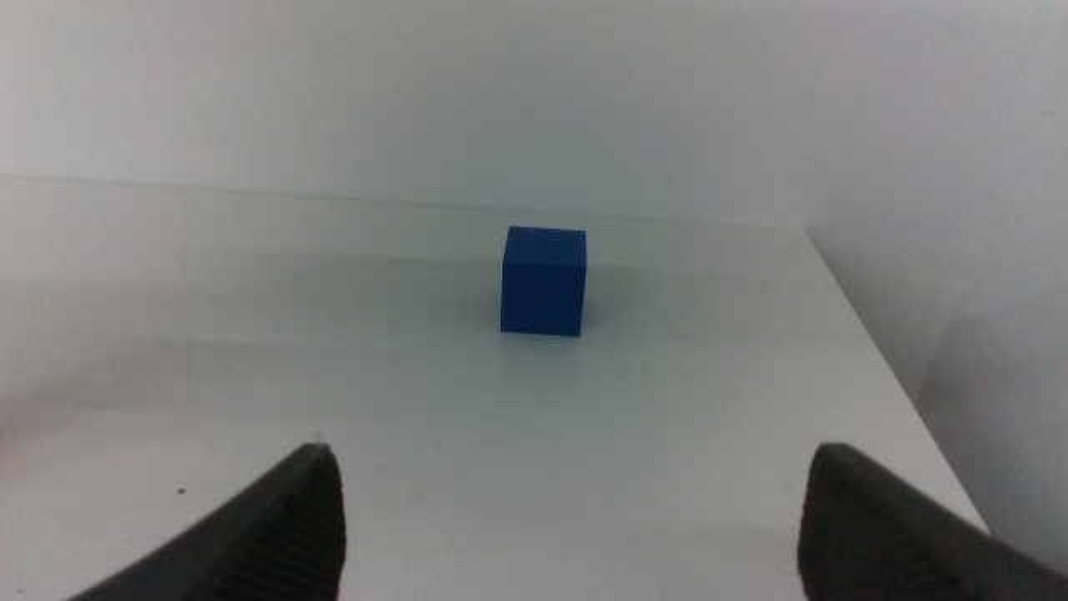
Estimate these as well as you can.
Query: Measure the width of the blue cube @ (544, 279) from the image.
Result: approximately 5.0 cm
